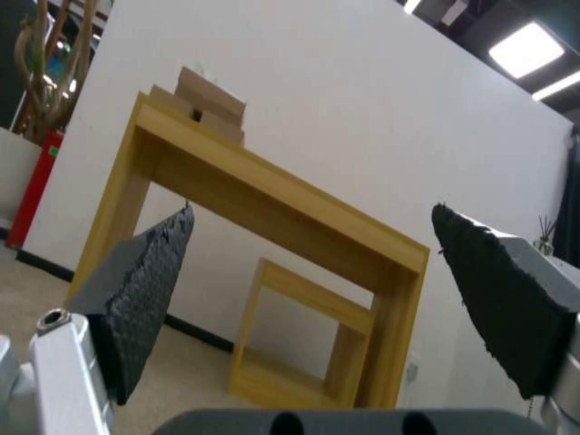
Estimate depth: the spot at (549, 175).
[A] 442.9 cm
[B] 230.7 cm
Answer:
[B]
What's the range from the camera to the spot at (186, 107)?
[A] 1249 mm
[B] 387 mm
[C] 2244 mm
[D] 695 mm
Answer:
[A]
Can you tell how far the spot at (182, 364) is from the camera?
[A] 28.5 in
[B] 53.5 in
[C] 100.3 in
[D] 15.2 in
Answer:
[B]
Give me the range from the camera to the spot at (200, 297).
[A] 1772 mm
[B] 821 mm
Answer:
[A]
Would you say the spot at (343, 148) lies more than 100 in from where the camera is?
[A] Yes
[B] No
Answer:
[B]
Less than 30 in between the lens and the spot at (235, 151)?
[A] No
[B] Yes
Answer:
[A]
